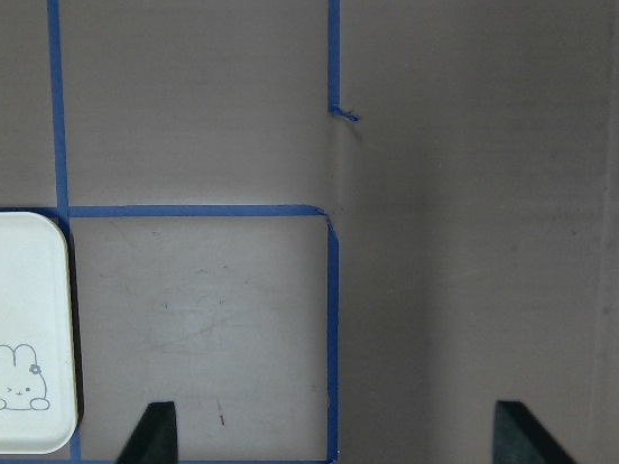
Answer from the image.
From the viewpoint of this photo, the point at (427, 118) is 44.9 cm away.
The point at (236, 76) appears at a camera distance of 44.4 cm.
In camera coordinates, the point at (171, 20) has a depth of 43.7 cm.
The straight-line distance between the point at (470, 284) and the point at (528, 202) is 8.8 cm.
